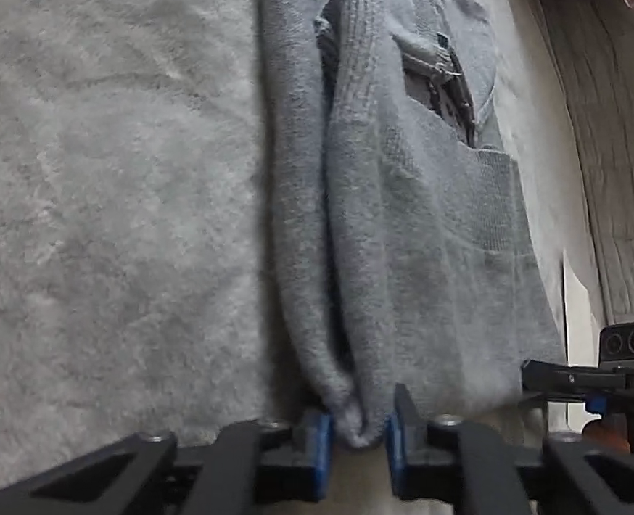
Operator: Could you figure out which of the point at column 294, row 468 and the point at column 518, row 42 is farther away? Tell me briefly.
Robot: Looks like the point at column 518, row 42.
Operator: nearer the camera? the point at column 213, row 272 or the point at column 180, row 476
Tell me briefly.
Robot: The point at column 180, row 476, by the look of it.
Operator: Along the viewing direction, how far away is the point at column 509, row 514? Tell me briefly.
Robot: Its depth is about 0.066 meters.
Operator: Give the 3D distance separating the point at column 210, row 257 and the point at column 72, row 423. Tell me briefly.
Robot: 0.052 meters
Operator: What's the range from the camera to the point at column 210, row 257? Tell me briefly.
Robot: The camera is 0.129 meters from the point at column 210, row 257.
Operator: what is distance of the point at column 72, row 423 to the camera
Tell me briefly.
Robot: Looks like 0.095 meters.
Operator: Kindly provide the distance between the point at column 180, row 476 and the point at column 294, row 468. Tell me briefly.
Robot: Looks like 0.021 meters.
